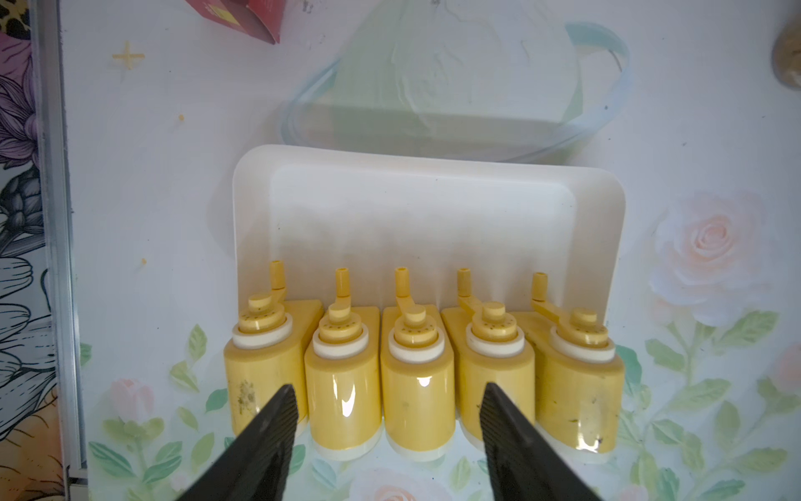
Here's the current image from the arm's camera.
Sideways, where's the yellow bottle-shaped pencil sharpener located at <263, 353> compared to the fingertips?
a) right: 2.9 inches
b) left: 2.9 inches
b
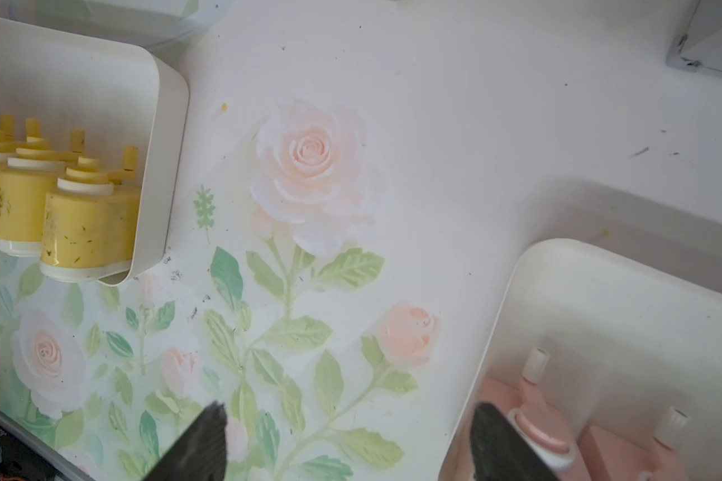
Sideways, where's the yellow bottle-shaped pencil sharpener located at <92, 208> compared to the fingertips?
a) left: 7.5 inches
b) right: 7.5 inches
a
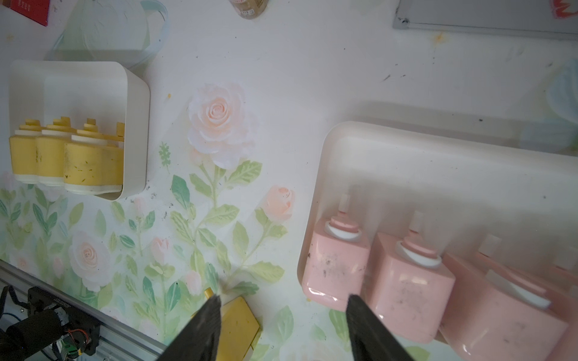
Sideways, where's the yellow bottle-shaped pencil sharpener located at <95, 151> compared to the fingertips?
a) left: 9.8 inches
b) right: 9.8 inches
a
